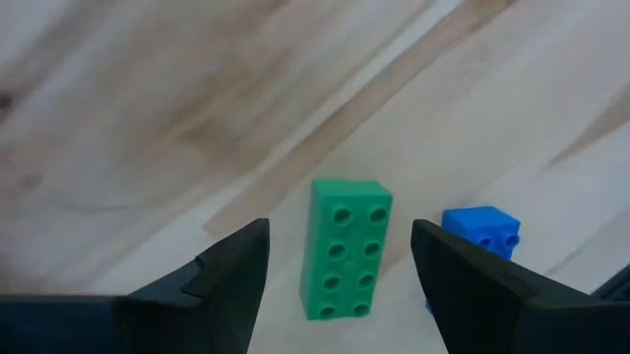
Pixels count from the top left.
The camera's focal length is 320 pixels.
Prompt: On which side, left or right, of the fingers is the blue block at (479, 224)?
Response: right

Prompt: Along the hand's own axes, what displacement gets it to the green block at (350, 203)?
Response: 0.3 centimeters right, 0.4 centimeters up, 1.9 centimeters forward

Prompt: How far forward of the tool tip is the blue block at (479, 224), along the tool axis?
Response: about 4.1 centimeters

